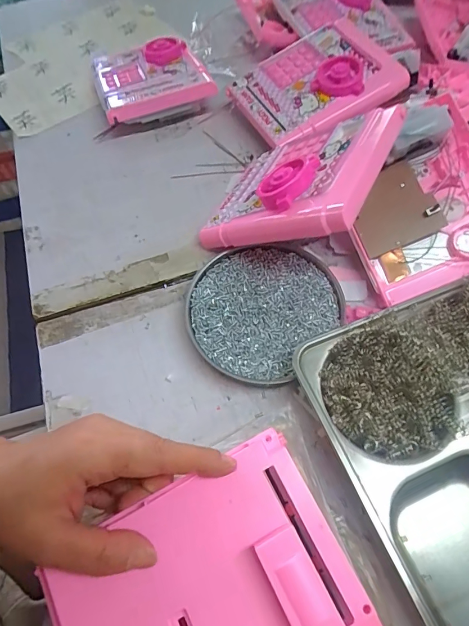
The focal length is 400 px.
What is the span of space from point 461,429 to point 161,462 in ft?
0.682

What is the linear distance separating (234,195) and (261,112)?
12.0 centimetres

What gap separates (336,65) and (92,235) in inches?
12.46

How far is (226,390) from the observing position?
33.9cm

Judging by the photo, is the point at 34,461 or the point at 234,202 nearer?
the point at 34,461

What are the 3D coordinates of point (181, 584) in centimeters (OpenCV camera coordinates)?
(-2.9, 14.9, 22.2)

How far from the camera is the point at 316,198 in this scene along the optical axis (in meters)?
0.293

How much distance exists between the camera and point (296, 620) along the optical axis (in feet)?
0.660

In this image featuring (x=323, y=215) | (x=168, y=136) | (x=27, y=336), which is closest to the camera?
(x=323, y=215)

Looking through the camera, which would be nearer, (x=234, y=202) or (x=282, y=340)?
(x=282, y=340)

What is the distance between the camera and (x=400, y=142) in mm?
339

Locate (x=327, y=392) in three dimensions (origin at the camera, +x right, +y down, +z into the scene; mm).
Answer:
(69, 58, 295)

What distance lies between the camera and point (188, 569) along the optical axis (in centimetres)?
22.4

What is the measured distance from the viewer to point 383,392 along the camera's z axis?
11.47 inches

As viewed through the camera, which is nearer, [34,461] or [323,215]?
[34,461]

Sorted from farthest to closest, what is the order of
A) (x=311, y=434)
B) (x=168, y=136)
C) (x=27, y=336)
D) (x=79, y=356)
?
1. (x=27, y=336)
2. (x=168, y=136)
3. (x=79, y=356)
4. (x=311, y=434)

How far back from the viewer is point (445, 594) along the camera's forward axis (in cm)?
26.4

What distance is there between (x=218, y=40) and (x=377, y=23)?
20.7cm

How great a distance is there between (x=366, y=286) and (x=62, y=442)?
282mm

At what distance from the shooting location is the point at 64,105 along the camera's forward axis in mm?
525

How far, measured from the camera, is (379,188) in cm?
36.4

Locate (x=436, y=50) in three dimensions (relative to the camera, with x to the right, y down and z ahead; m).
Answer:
(0.254, -0.330, 0.497)

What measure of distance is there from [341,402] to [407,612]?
0.457 feet
